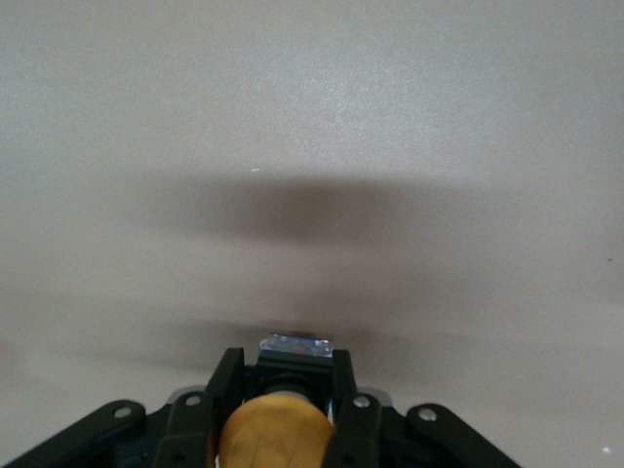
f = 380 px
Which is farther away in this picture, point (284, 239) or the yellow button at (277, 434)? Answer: point (284, 239)
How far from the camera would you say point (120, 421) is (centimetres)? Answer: 10.4cm.
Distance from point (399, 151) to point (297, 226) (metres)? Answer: approx 0.060m
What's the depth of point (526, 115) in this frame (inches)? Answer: Estimated at 6.7in.
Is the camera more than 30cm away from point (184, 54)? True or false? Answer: false
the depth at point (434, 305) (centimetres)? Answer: 19.1cm from the camera.
